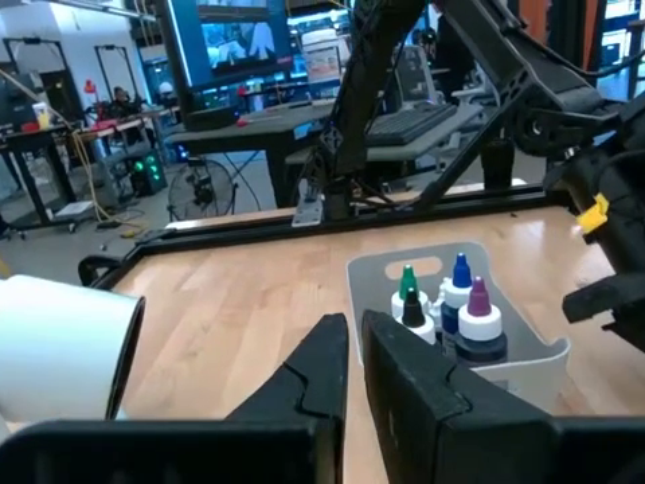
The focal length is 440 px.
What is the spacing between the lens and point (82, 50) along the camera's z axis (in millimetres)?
4692

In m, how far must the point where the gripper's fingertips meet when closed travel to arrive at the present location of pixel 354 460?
0.257

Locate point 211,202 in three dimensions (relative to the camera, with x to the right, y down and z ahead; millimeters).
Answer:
(-860, -306, 3346)

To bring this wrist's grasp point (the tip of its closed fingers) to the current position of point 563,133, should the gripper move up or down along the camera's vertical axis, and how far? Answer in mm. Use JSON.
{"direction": "up", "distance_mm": 110}

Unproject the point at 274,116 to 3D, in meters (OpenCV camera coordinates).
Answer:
(-0.144, -0.375, 1.301)

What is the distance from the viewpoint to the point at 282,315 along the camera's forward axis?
0.529 meters

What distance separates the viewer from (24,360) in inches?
10.88

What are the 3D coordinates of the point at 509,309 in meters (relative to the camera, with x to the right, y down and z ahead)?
(0.160, 0.058, 0.374)

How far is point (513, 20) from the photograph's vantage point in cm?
42.3

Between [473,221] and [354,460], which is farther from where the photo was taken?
[473,221]

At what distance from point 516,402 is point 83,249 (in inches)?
153.30

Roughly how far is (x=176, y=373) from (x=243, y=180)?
9.991ft

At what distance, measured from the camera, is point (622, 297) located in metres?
0.298

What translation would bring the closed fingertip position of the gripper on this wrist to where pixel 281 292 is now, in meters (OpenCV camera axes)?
(-0.062, 0.047, 0.472)

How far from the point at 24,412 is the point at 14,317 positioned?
0.208ft

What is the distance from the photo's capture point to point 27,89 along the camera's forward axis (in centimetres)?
370.2

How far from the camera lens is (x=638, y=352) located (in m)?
0.385

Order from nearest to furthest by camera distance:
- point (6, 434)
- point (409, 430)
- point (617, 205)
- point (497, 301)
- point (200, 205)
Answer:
point (409, 430)
point (6, 434)
point (617, 205)
point (497, 301)
point (200, 205)

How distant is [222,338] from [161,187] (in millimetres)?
4621

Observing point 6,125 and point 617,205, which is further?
point 6,125

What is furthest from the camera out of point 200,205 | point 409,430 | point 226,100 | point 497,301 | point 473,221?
point 200,205

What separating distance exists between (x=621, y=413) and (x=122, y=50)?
18.418 feet

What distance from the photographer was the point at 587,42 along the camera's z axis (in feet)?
2.040

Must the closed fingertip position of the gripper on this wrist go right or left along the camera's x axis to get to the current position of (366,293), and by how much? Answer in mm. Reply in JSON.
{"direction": "right", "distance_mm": 33}

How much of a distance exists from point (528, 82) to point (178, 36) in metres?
1.014

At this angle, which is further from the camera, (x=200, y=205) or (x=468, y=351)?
(x=200, y=205)

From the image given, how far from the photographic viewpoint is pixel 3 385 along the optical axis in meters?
0.272
